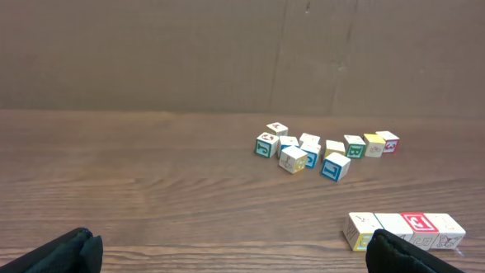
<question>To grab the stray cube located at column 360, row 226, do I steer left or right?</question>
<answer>Right, I think.</answer>
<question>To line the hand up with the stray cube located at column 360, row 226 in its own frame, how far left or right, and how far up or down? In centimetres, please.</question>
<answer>The sideways and vertical offset from the gripper's axis to the stray cube located at column 360, row 226 is 14.8 centimetres to the right and 13.1 centimetres down.</answer>
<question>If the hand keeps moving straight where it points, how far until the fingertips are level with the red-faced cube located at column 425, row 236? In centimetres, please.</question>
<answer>The red-faced cube located at column 425, row 236 is 14.8 centimetres ahead.</answer>
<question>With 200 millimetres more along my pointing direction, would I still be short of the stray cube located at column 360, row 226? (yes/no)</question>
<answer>No.</answer>
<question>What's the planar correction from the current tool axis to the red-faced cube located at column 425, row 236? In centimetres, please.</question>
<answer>You'd move 21.8 centimetres to the right and 14.1 centimetres down.</answer>
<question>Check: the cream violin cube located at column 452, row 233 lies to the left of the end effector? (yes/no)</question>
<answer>No.</answer>
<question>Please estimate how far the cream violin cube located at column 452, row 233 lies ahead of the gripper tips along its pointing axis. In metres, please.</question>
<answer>The cream violin cube located at column 452, row 233: 0.149 metres.</answer>
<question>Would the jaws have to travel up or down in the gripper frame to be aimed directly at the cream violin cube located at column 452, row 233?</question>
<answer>Go down.</answer>
